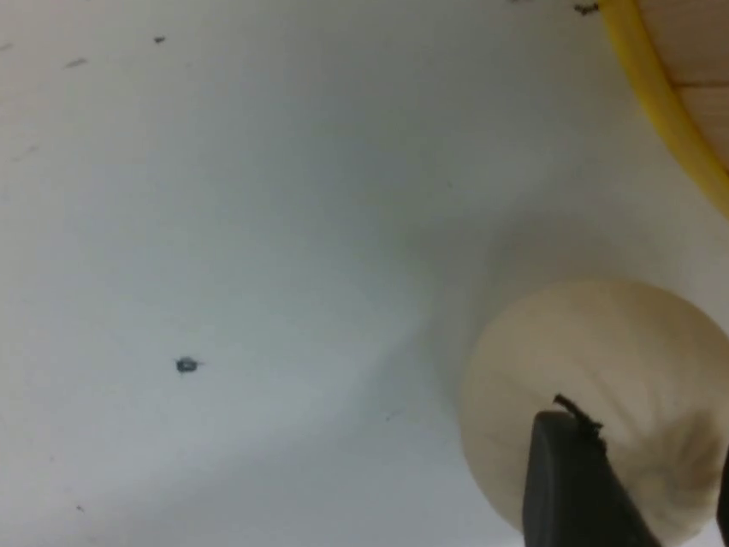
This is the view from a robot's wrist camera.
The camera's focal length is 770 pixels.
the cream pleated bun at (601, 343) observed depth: 122 millimetres
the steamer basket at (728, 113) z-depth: 122 millimetres
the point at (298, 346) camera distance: 153 millimetres
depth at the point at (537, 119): 145 millimetres
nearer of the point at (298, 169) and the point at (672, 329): the point at (672, 329)
